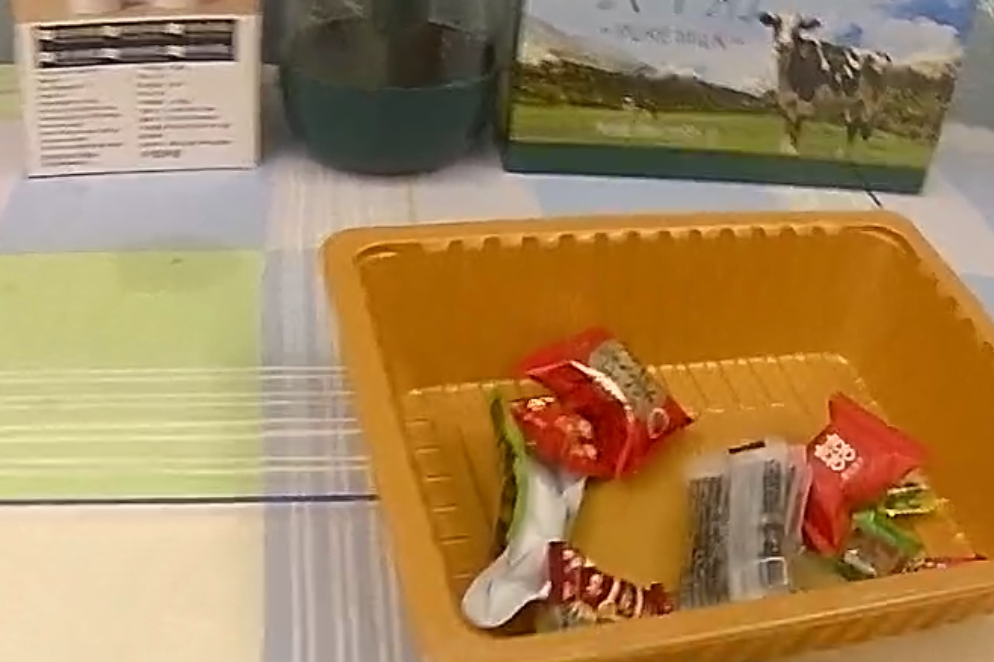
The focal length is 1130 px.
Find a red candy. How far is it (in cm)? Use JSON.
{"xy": [586, 372], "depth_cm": 43.7}
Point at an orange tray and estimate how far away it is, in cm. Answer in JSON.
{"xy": [754, 318], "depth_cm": 49.3}
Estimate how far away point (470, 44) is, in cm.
56.9
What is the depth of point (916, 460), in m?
0.432
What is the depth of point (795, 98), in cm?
61.6
